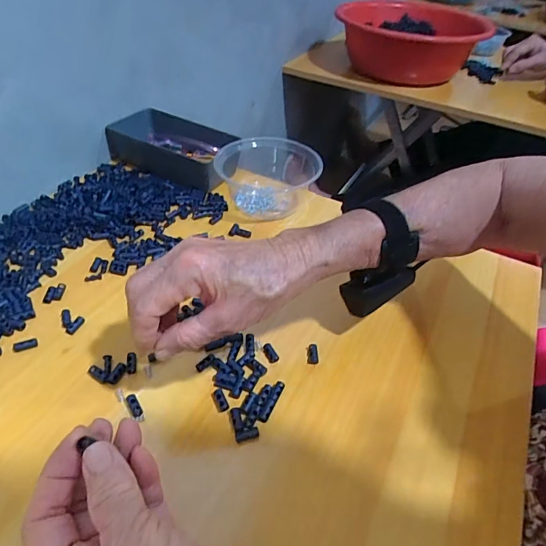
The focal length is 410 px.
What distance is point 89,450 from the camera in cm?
21.7

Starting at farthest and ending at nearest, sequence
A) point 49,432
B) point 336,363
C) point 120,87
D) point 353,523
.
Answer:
point 120,87
point 336,363
point 49,432
point 353,523

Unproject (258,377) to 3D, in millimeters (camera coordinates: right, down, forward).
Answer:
(-12, 92, 364)

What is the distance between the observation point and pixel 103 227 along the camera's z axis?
494 mm

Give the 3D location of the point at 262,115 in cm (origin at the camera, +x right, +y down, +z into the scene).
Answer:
(-2.5, -39.0, 102.5)

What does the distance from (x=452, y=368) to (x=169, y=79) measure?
2.503 feet

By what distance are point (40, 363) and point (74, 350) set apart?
0.03 meters

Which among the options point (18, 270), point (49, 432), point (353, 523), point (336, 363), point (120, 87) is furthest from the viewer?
point (120, 87)

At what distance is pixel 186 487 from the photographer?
29.4 cm

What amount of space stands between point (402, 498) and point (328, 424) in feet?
0.24

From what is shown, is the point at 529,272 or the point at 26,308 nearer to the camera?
the point at 26,308

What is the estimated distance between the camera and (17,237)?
47.2 centimetres

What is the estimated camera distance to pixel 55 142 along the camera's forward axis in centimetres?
53.2

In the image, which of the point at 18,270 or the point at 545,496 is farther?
the point at 18,270

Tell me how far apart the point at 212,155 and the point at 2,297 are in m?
0.33

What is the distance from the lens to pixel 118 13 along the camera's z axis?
26.02 inches

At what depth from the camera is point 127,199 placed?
1.736 ft

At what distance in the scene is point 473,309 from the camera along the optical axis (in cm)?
45.0

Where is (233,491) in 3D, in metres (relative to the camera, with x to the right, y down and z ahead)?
(-0.028, 0.155, 0.296)

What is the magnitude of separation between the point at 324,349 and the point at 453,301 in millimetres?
168

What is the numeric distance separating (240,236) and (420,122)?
32.37 inches

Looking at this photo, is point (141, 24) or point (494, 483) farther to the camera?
point (141, 24)

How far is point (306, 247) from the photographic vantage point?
0.31m
